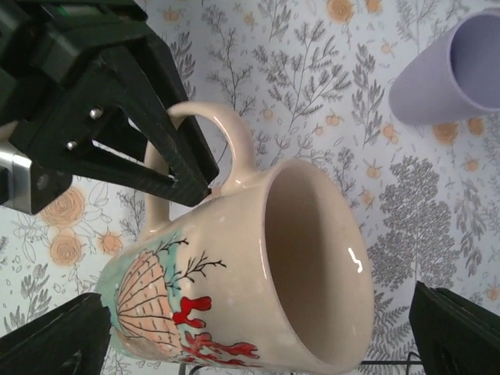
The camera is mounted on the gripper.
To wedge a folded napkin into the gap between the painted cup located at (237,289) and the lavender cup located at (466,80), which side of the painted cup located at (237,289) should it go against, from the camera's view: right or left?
Right.
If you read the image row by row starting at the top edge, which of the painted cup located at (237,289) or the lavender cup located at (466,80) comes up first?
The lavender cup.
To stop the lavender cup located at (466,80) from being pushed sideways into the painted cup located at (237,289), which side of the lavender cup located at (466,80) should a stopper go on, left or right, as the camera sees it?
Left.
